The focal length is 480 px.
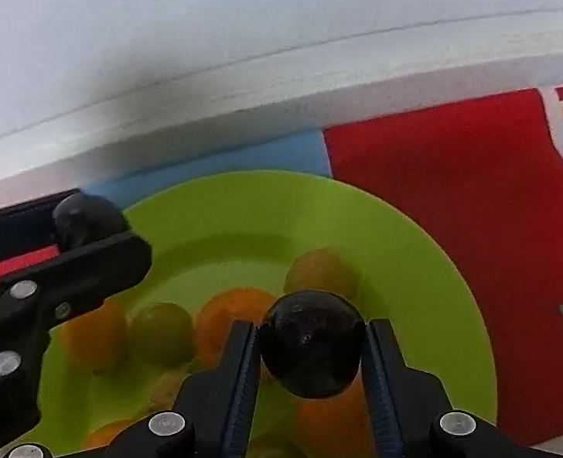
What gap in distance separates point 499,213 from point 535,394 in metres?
0.088

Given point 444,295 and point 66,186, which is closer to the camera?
point 444,295

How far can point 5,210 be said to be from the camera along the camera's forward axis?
14.2 centimetres

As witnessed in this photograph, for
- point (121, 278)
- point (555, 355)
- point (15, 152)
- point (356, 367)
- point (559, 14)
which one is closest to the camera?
point (356, 367)

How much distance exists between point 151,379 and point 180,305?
38 millimetres

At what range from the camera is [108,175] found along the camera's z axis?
259 millimetres

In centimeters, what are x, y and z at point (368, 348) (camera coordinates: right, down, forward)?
(2.0, 2.8, 10.8)

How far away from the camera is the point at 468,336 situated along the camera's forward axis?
164mm

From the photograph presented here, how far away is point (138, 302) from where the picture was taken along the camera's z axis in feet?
0.727

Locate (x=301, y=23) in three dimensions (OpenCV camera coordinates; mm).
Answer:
(9, -99, 216)

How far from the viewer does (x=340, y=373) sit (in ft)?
0.368

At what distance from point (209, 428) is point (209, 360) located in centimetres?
9.8

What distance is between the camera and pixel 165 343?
18.7 cm

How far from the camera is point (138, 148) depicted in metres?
0.248

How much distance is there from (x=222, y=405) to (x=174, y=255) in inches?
5.84

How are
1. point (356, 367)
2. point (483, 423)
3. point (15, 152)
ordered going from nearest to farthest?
point (483, 423) < point (356, 367) < point (15, 152)

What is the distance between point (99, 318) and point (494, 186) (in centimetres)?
19.3

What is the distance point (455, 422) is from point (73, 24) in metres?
0.226

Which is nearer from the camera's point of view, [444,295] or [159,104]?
[444,295]

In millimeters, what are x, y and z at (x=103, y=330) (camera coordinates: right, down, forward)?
(-76, 44, 190)

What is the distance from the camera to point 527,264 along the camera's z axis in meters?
0.193

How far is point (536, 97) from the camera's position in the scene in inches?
8.88

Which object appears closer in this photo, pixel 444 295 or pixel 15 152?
pixel 444 295
